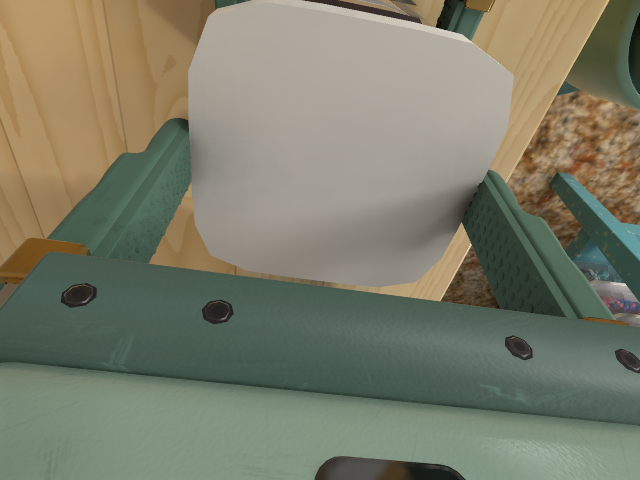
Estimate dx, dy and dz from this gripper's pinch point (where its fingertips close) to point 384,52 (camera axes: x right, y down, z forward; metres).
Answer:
(0.013, -0.027, -0.036)

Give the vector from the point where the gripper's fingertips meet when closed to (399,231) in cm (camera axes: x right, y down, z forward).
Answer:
(2.6, 2.5, 0.7)

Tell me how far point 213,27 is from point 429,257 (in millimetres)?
118

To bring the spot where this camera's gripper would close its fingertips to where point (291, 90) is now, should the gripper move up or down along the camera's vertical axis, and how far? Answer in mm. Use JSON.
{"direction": "up", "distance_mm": 19}

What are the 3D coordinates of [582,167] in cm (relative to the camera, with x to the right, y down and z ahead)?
(87.4, -24.1, 128.0)

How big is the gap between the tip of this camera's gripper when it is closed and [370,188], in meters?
0.017

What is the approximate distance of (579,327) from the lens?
0.234 feet

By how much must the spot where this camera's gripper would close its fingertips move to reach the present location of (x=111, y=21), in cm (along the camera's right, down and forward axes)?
(-14.3, -11.5, 10.2)

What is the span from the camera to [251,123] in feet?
0.419

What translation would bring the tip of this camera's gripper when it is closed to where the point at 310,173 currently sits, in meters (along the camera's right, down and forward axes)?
(-0.010, 0.004, -0.011)

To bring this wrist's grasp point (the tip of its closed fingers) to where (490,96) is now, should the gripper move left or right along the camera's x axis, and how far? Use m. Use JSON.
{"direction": "right", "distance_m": 0.048}

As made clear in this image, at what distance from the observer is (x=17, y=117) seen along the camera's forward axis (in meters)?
0.295

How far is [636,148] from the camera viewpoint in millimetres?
1235

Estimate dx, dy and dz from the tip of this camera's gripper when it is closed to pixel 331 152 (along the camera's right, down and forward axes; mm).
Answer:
(-2, -2, -16)

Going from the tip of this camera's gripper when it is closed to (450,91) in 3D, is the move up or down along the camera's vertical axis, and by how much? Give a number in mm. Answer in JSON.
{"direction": "up", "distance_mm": 19}

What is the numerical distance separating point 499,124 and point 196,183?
0.108 meters

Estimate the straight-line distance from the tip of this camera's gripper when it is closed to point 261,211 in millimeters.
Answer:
34

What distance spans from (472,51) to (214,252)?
0.121 m

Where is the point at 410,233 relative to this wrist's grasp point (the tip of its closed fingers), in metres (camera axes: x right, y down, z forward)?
(0.031, 0.025, 0.007)

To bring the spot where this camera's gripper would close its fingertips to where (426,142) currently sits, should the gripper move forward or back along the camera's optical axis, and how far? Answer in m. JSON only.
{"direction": "back", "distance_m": 0.018}
